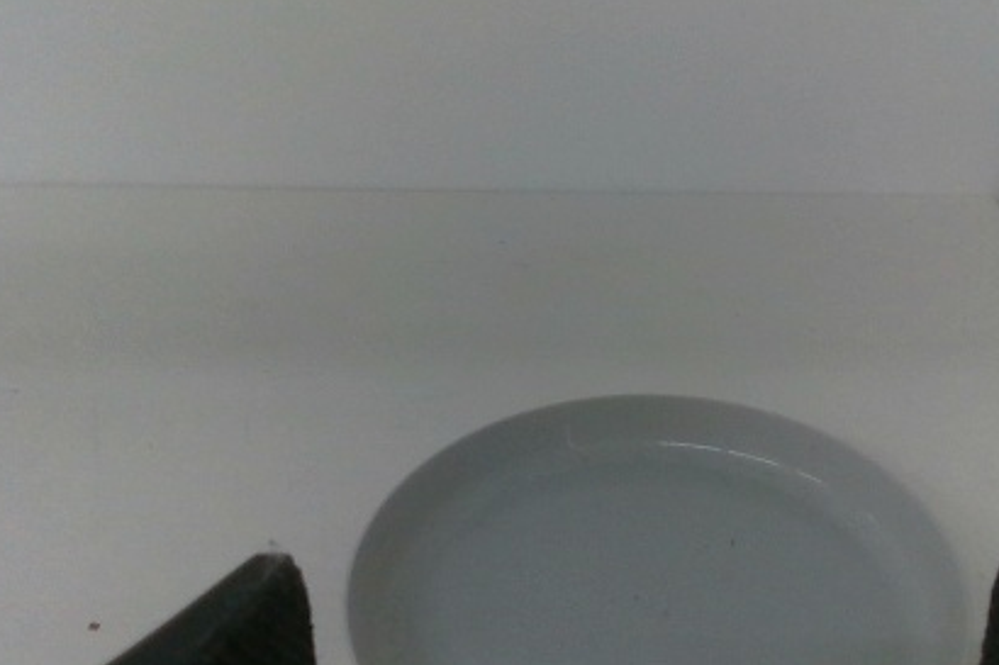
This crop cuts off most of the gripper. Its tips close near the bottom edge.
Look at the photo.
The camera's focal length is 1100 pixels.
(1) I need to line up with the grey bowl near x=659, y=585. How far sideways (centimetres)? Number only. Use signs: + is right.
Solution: +1.5
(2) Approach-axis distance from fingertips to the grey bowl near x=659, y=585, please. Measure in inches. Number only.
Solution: 8.1
